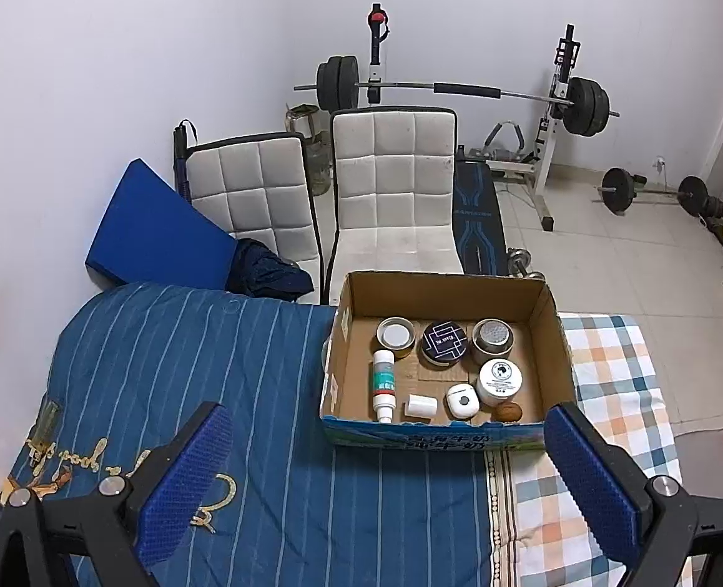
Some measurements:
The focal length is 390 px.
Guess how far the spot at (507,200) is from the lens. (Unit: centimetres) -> 208.2
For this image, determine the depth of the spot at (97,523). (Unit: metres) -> 0.055
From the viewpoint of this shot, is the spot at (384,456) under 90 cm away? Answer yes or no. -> yes
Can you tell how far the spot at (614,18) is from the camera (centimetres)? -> 134.4
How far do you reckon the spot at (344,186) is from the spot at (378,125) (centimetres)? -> 23.0
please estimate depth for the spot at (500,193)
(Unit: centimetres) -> 213.6
